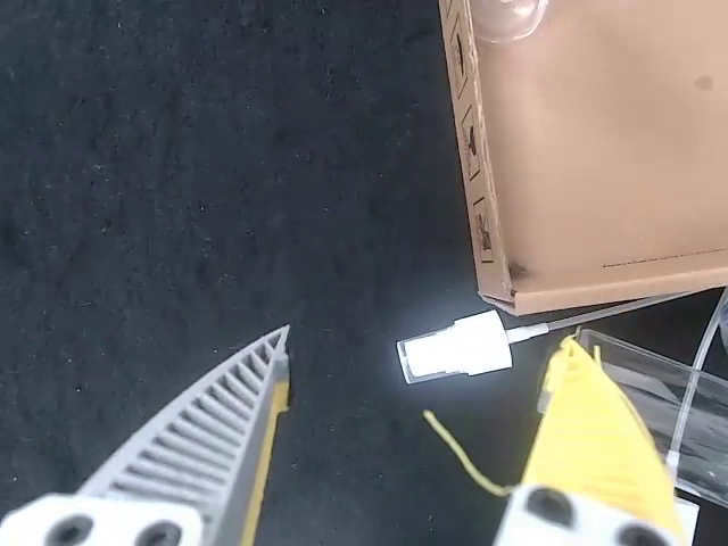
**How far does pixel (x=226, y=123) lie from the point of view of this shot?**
22.1 centimetres or so.

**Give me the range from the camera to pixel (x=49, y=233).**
I'd say 22.6 centimetres.

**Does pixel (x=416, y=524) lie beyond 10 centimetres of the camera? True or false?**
true

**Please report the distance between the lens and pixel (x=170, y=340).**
Around 22.2 centimetres.

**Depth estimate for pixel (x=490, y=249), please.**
It's roughly 18.4 centimetres from the lens.

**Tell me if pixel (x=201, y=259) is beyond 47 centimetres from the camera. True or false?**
false

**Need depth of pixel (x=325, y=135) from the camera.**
About 21.8 centimetres.

